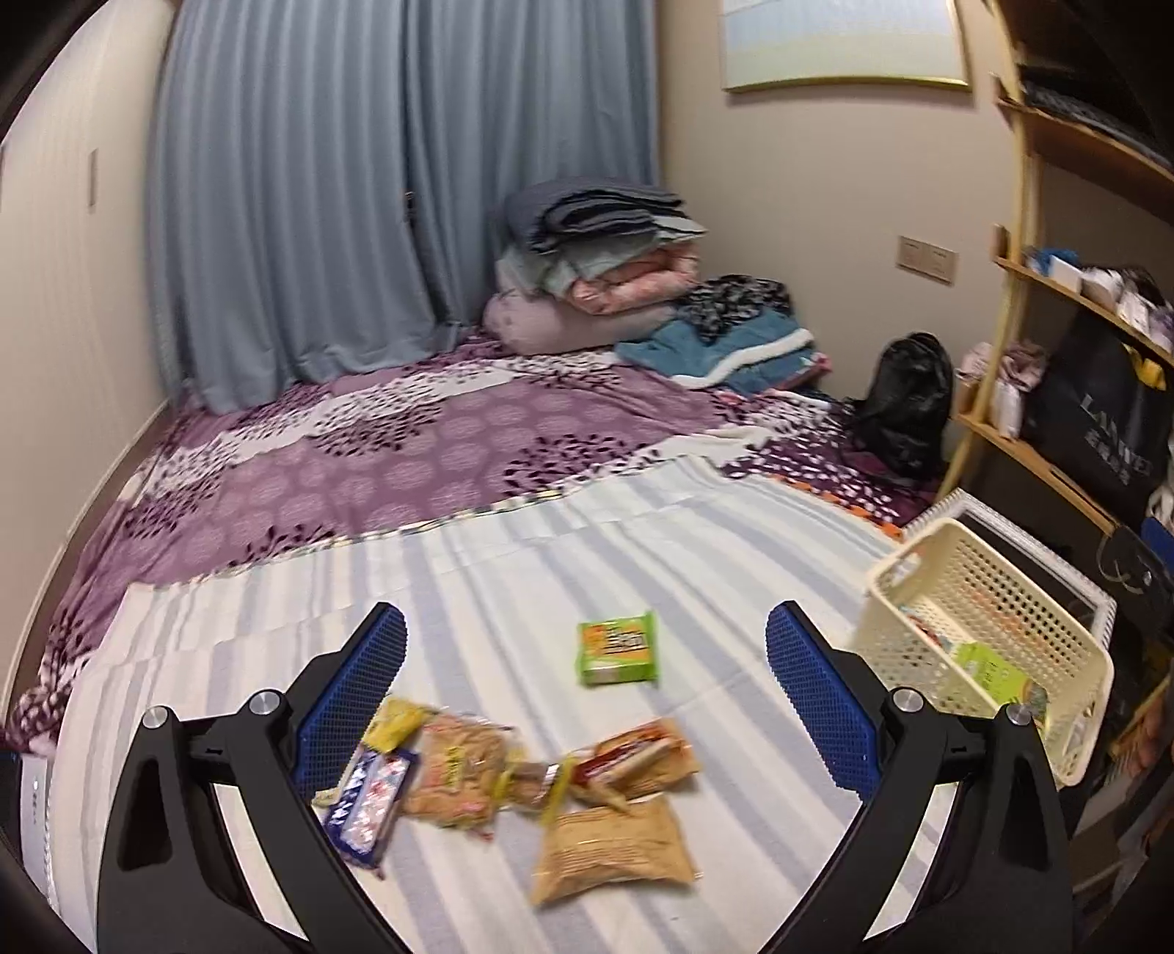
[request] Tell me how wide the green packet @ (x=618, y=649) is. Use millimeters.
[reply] Just about 68 millimeters.
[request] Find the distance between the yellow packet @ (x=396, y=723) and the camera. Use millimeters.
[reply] About 313 millimeters from the camera.
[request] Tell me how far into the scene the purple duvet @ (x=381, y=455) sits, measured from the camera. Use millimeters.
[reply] 890 millimeters.
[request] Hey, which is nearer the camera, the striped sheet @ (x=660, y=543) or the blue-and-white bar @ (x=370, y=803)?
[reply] It's the blue-and-white bar.
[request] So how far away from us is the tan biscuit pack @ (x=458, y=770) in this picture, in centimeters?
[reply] The tan biscuit pack @ (x=458, y=770) sits about 26.6 centimeters away.
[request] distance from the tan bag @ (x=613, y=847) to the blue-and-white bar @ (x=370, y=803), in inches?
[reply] About 7.0 inches, straight-line.
